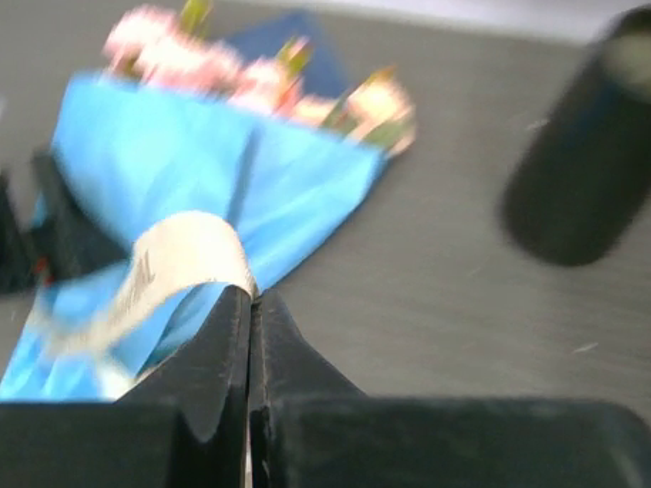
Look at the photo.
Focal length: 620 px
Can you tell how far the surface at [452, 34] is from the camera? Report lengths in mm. 638mm
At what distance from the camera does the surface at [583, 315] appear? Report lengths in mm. 516mm
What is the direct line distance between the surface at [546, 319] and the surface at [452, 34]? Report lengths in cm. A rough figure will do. 30cm
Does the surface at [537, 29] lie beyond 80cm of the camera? no
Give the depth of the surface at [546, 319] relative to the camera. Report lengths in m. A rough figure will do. 0.52m
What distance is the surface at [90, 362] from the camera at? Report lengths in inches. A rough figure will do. 18in
